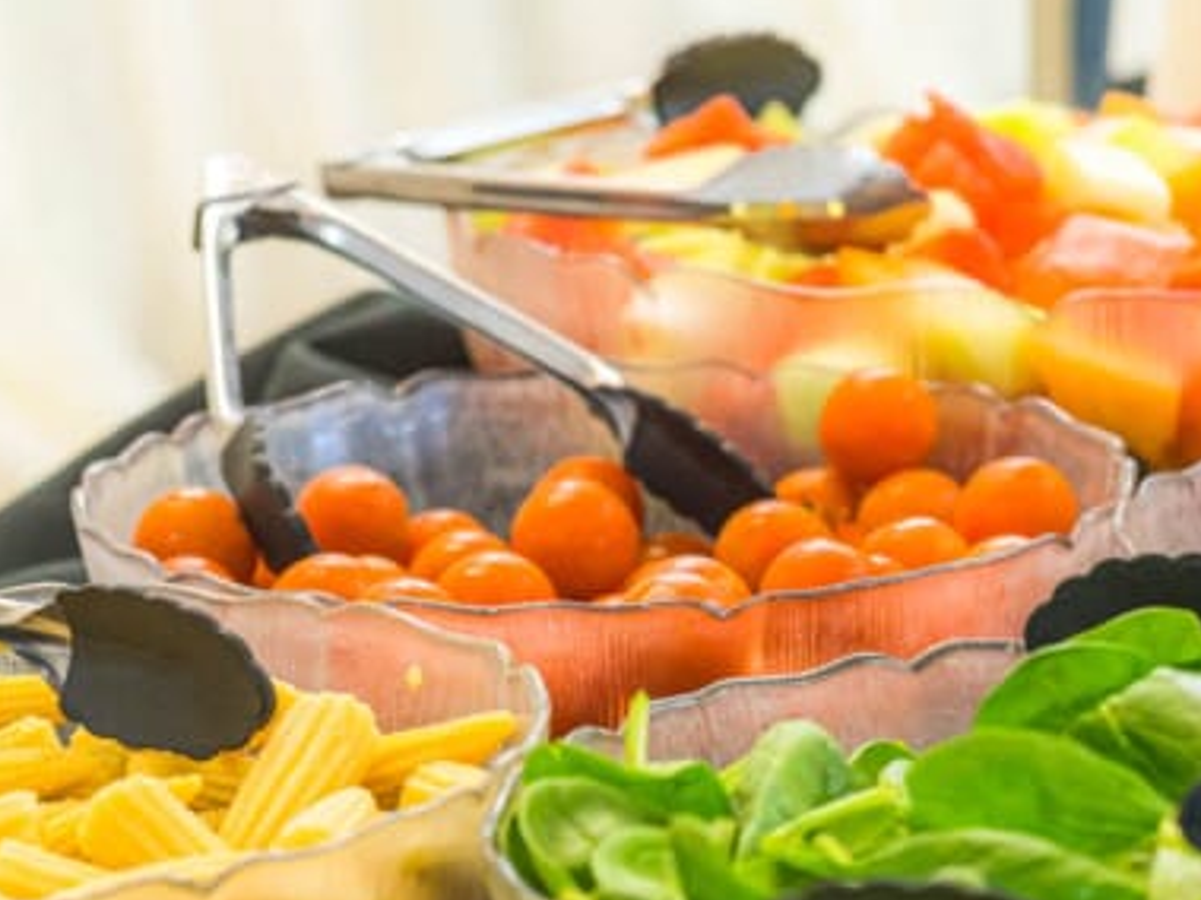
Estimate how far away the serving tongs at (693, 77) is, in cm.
125.1
